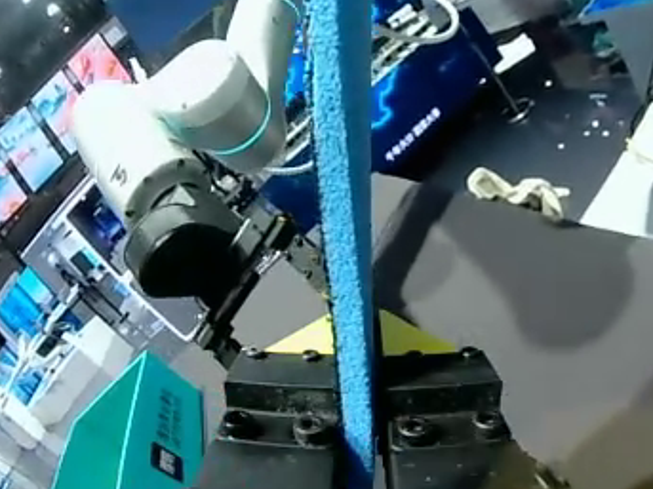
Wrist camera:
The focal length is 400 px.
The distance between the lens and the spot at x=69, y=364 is 408 cm.
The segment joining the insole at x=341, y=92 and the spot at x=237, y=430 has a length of 7 cm.
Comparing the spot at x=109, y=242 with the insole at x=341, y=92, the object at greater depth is the spot at x=109, y=242.
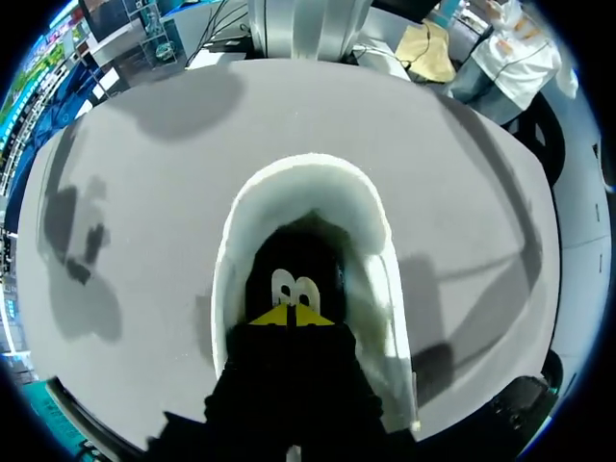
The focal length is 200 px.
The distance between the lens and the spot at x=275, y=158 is 18 cm.
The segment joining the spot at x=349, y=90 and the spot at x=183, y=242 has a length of 25 cm.
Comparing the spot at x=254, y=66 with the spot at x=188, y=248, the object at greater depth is the spot at x=254, y=66.
